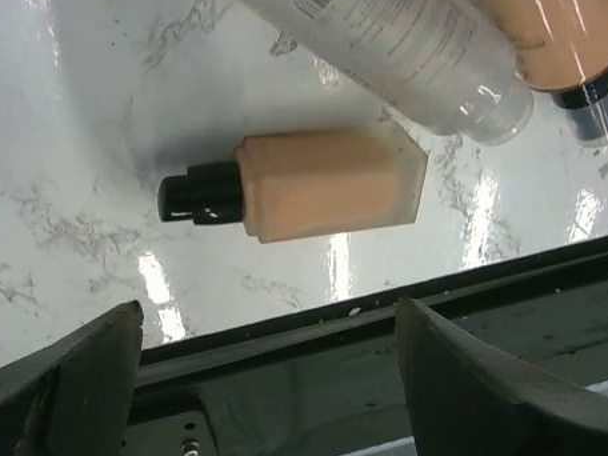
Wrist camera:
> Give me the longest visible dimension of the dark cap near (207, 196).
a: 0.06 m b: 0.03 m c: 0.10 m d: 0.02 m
b
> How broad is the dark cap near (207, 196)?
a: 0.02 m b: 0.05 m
a
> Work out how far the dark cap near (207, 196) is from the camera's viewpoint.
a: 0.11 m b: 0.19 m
b
